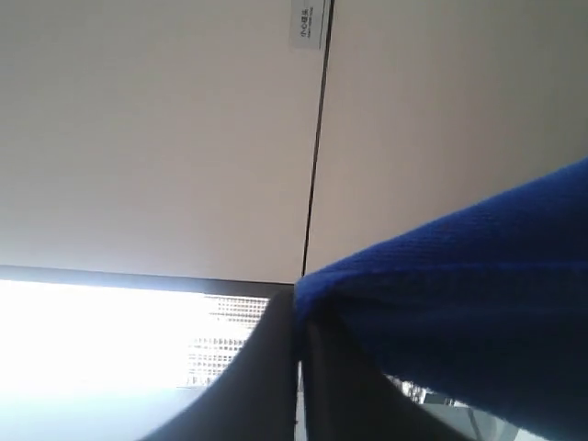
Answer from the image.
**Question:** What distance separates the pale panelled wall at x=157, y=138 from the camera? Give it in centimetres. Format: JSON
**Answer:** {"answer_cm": 92.2}

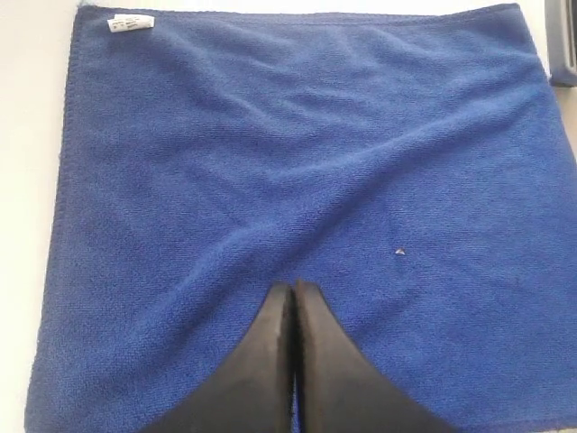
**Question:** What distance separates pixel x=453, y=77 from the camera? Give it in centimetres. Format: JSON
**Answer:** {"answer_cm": 31.9}

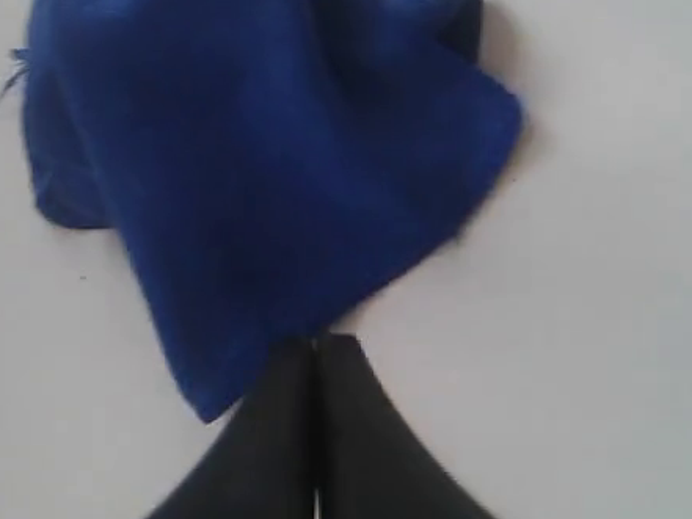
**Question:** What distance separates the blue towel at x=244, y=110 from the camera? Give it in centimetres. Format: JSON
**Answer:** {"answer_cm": 25.1}

